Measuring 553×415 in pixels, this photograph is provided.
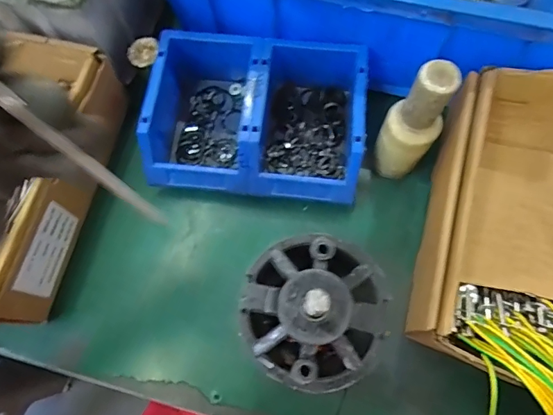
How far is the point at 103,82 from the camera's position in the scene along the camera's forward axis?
0.425 meters

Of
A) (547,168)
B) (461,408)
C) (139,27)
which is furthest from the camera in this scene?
(139,27)

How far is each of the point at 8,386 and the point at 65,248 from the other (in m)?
0.640

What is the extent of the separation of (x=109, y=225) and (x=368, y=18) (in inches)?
13.40

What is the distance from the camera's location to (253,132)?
40.2 centimetres

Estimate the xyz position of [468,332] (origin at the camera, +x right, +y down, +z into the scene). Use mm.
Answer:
(157, 102, 350)

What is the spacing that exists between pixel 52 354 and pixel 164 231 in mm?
157

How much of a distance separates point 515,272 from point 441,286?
8.7 centimetres

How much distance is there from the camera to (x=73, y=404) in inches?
41.09

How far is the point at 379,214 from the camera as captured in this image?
1.487ft

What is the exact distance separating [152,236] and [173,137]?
11.2cm

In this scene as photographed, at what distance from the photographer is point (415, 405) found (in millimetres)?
394

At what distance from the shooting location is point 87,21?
39.8 cm

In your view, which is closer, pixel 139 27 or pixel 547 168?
pixel 547 168

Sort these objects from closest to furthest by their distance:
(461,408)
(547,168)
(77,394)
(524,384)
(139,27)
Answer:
(524,384), (461,408), (547,168), (139,27), (77,394)

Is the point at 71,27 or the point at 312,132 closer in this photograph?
the point at 71,27

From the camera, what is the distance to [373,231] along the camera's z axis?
1.474 feet

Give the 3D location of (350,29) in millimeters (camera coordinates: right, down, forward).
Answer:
(72, -175, 421)

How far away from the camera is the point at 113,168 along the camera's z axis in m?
0.471

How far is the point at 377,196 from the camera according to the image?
0.460 metres

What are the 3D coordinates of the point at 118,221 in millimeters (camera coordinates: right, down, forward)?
(-172, 15, 465)

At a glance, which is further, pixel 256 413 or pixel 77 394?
pixel 77 394

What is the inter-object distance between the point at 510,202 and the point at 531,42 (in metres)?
0.147
